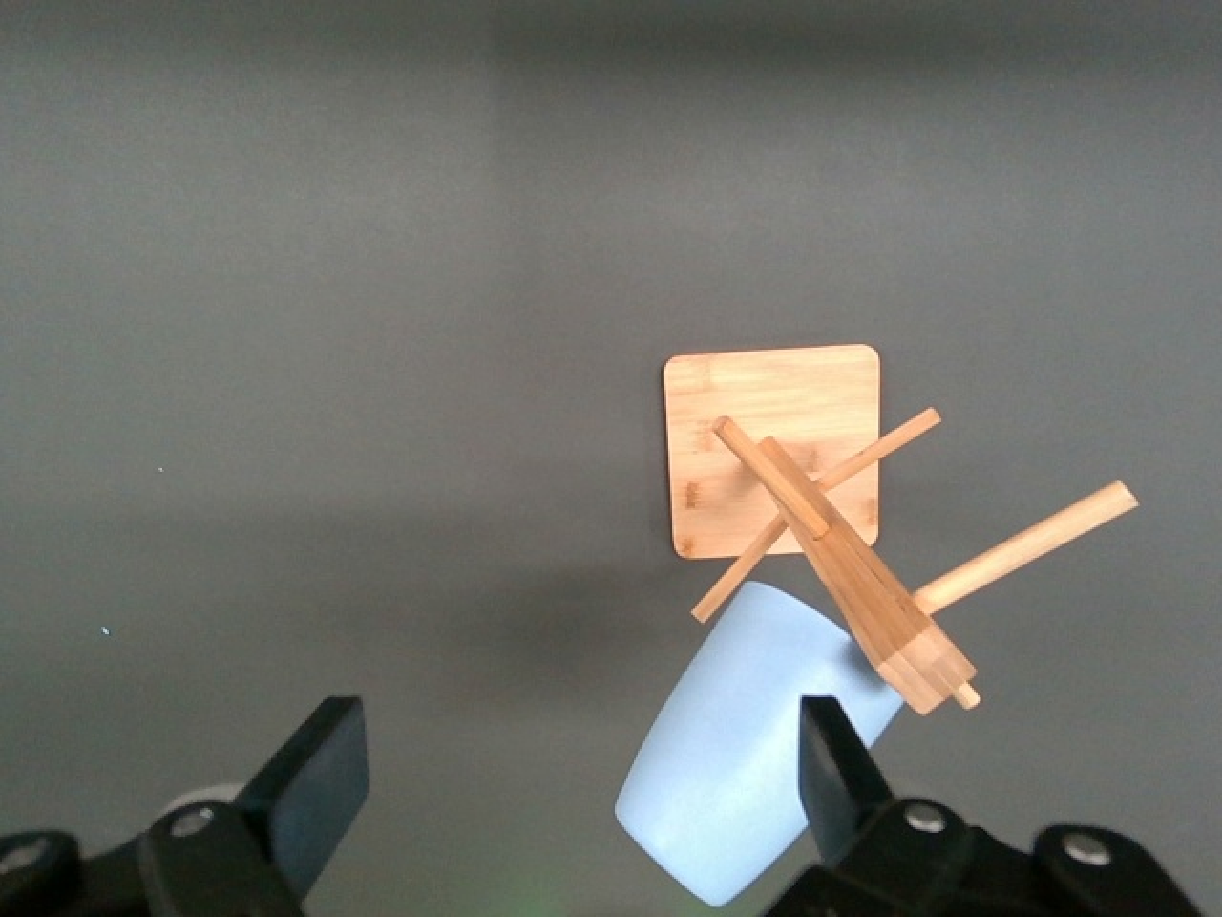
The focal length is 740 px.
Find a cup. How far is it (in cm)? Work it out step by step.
Position in the image: (749, 767)
Edge pixels: (653, 860), (838, 627)
Size in pixels = √((838 − 653)² + (860 − 627)²) = 298 px
True size ≈ 10.9 cm
Depth = focal length × true size ÷ size in pixels = 740 × 10.9 ÷ 298 = 27.1 cm
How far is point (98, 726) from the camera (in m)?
0.648
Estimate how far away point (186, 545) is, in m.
0.610
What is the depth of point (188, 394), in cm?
58.2
